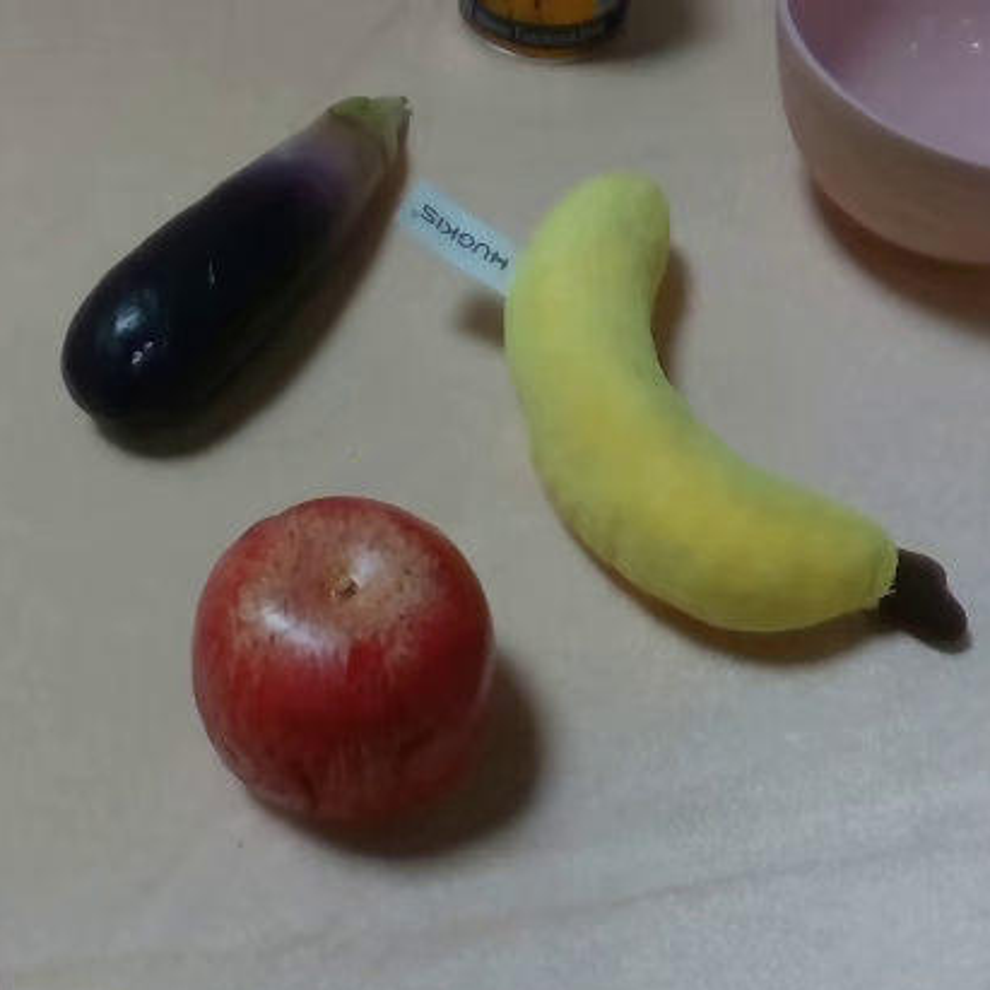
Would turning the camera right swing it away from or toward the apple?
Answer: away from
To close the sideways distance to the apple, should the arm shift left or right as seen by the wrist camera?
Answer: left
